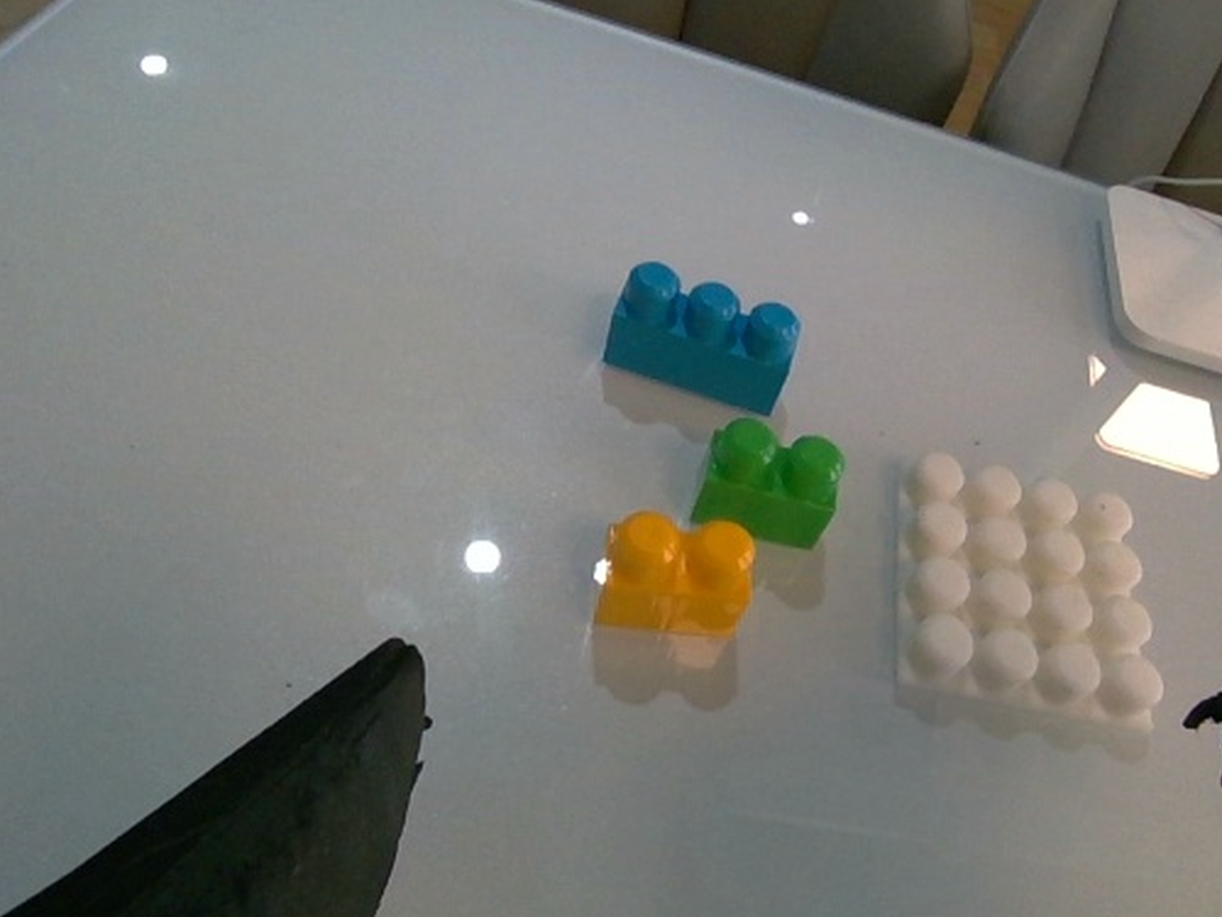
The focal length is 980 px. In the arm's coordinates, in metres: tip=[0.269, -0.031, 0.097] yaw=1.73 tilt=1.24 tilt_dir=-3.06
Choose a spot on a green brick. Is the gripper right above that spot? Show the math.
Green brick: at (773, 482)
Going straight down, the gripper lands: below the picture
Gap right in the picture: about 0.075 m
Gap up in the picture: about 0.240 m
Picture right, in the arm's axes = (cos(yaw), sin(yaw)) = (cos(1.73), sin(1.73)) = (-0.159, 0.987)
Picture up, in the arm's axes = (-sin(yaw), cos(yaw)) = (-0.987, -0.159)
Move = gap right * picture right + gap up * picture up = 0.075 * (-0.159, 0.987) + 0.240 * (-0.987, -0.159) = (-0.249, 0.036) m
Goal = tip + move = (0.269, -0.031) + (-0.249, 0.036) = (0.020, 0.005) m
Length of the move = sqrt((-0.249)^2 + 0.036^2) = 0.252 m
Lined up (within 0.02 m)? 0.252 >= 0.02, so no
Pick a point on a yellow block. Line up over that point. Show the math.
Yellow block: at (673, 570)
Going straight down, the gripper lands: below the picture
Gap right in the picture: about 0.030 m
Gap up in the picture: about 0.181 m
Picture right, in the arm's axes = (cos(yaw), sin(yaw)) = (cos(1.73), sin(1.73)) = (-0.159, 0.987)
Picture up, in the arm's axes = (-sin(yaw), cos(yaw)) = (-0.987, -0.159)
Move = gap right * picture right + gap up * picture up = 0.030 * (-0.159, 0.987) + 0.181 * (-0.987, -0.159) = (-0.183, 0.001) m
Goal = tip + move = (0.269, -0.031) + (-0.183, 0.001) = (0.086, -0.030) m
Length of the move = sqrt((-0.183)^2 + 0.001^2) = 0.183 m
Lined up to begin with (within 0.02 m)? 0.183 >= 0.02, so no
